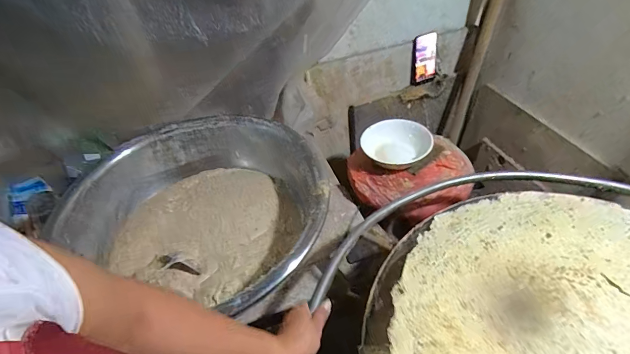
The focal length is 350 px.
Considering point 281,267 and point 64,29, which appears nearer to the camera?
point 281,267

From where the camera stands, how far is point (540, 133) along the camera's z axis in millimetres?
1050

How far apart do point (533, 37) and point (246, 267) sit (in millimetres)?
1051

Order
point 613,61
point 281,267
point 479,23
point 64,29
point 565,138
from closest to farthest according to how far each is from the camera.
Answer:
1. point 281,267
2. point 64,29
3. point 613,61
4. point 565,138
5. point 479,23

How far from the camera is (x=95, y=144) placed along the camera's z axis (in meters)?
0.975

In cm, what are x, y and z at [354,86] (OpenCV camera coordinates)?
(12.7, -29.6, 114.1)

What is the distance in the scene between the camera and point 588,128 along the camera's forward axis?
0.948 m

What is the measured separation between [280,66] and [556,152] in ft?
2.775

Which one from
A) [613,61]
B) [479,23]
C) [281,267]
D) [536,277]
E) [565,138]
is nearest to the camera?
[536,277]

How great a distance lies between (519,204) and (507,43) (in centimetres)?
68.6

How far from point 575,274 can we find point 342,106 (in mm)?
800

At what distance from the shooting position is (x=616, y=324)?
48.0 centimetres

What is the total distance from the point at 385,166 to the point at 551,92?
580 millimetres

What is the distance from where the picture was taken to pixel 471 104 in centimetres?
123.6

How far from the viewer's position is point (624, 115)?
0.845 m

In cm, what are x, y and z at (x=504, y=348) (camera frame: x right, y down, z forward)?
(25.1, 22.8, 46.5)

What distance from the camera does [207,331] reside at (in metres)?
0.399

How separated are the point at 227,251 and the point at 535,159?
3.119 feet

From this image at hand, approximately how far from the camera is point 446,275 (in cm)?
54.5

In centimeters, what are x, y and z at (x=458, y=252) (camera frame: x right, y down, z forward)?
(23.8, 12.5, 58.0)

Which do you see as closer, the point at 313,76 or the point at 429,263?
the point at 429,263

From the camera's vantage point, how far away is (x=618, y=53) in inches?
33.15

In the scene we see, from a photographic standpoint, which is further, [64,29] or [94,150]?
[94,150]
